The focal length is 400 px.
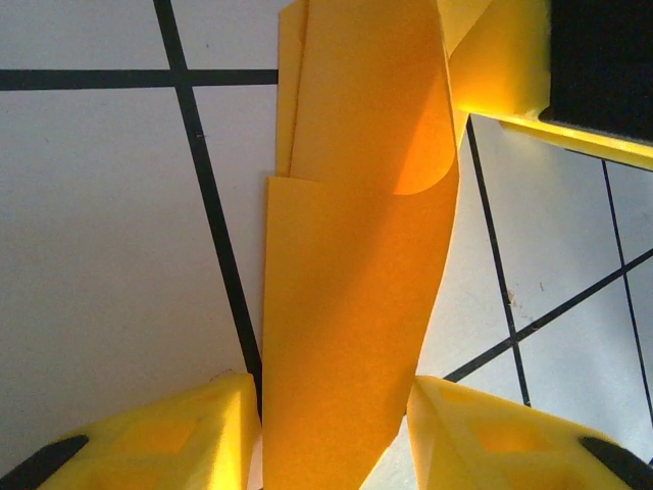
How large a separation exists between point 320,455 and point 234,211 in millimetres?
66

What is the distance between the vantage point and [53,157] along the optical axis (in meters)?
0.08

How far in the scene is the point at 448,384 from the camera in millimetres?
85

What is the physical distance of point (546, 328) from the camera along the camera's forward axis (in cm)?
16.4

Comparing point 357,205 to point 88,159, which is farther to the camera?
point 357,205

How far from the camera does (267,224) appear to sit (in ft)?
0.33

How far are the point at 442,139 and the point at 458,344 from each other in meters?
0.07

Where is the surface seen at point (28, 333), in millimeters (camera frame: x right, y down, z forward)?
(-55, 16, 74)

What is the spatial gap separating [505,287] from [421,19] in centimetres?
9.7

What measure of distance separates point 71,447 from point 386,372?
76 mm

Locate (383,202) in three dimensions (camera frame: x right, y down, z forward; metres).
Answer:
(0.016, -0.012, 0.111)

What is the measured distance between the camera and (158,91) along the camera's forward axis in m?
0.09

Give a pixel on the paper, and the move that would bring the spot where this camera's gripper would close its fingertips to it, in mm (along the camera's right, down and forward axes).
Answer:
(357, 255), offset (7, -32, 15)

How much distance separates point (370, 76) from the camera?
0.351 ft

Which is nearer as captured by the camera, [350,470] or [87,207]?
[87,207]

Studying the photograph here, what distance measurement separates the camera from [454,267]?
0.14 meters

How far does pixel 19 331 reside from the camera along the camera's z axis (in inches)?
2.90

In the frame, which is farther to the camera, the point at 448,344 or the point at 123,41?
the point at 448,344
